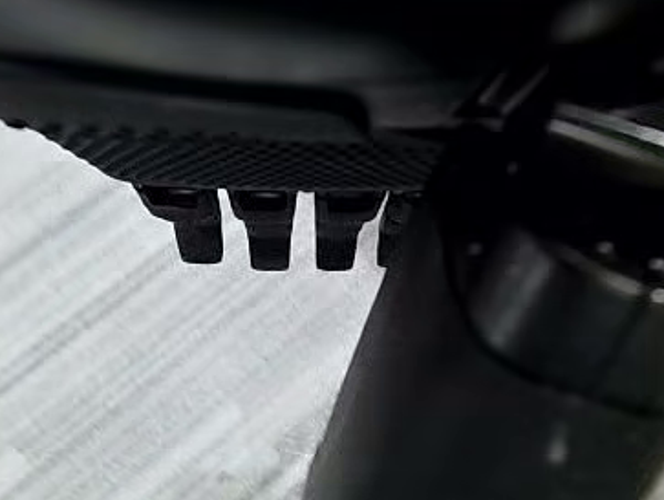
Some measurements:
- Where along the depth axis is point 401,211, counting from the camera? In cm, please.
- 13.4 centimeters
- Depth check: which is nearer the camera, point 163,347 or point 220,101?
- Point 220,101
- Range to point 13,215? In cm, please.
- 74.6 centimeters
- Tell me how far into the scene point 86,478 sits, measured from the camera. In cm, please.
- 58.7 centimeters
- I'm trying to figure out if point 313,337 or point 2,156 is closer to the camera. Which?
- Point 313,337
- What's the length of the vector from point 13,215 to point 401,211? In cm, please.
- 75.7 centimeters
